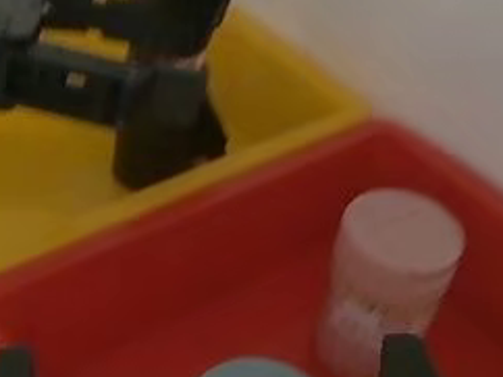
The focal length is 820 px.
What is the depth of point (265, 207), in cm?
38.3
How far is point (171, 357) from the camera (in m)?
0.373
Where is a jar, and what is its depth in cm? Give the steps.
Location: (402, 244)
Edges: (334, 275), (439, 301)
Size in pixels = √((439 − 334)² + (301 − 275)²) = 108 px
Actual size ≈ 4.3 cm
Depth = focal length × actual size ÷ size in pixels = 820 × 4.3 ÷ 108 = 32.6 cm
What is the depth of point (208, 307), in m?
0.396
